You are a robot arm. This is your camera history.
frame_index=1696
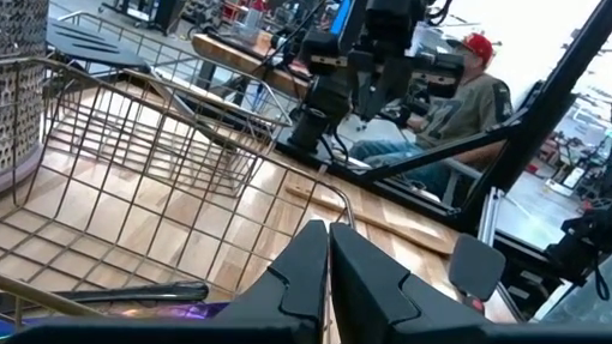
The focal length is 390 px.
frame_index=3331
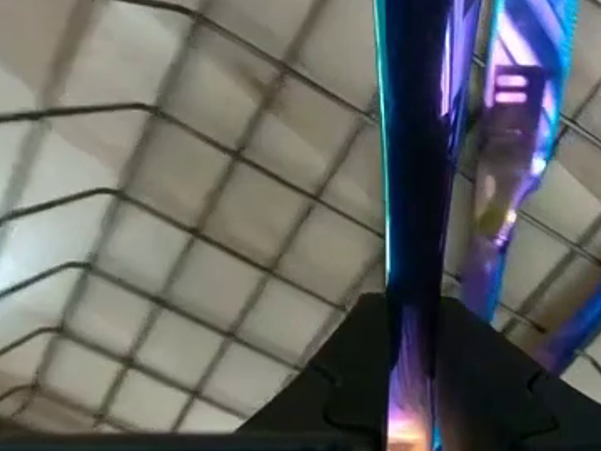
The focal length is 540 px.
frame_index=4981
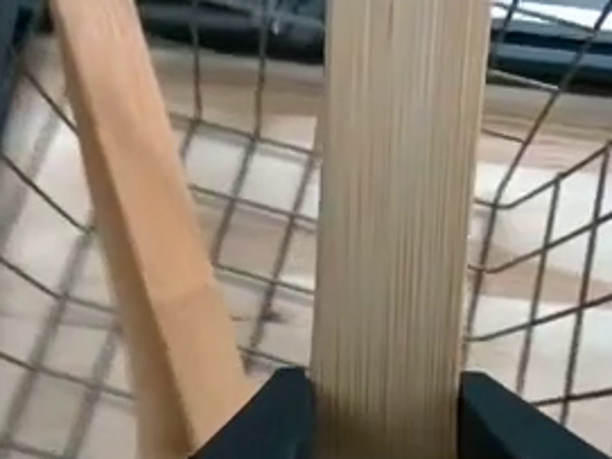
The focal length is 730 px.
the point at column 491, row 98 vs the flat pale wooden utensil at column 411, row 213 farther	the point at column 491, row 98
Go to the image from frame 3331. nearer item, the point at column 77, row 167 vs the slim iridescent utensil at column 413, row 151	the slim iridescent utensil at column 413, row 151
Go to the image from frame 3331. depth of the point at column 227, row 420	203mm
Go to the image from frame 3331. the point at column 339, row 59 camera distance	151mm
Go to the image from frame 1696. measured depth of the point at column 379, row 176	909mm
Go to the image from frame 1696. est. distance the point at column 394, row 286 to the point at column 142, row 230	361mm
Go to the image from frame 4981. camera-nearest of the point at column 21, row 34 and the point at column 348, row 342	the point at column 348, row 342
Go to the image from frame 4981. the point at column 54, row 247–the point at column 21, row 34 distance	95mm
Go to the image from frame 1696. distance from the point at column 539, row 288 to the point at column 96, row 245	910mm
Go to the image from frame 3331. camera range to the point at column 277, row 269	177mm
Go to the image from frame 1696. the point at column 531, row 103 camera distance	766mm
